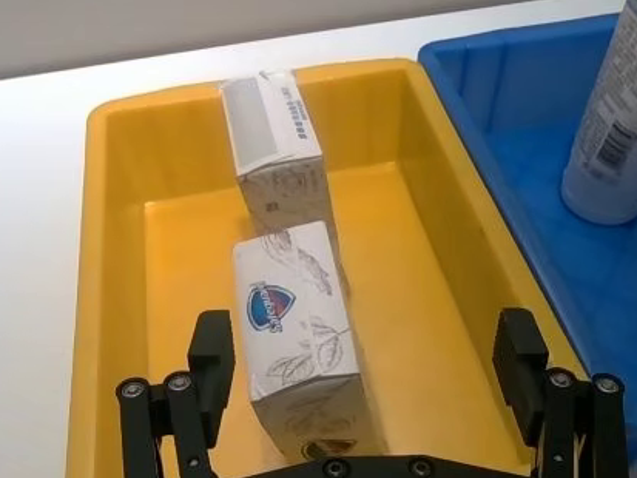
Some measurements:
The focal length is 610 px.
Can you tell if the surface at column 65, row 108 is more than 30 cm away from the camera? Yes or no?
Yes.
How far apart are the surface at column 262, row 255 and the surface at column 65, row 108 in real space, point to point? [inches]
11.1 in.
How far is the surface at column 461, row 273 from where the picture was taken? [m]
0.309 m.
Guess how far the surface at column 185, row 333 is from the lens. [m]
0.323 m.
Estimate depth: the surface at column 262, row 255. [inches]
8.7 in.
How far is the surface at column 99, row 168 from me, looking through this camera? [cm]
31.5 cm.
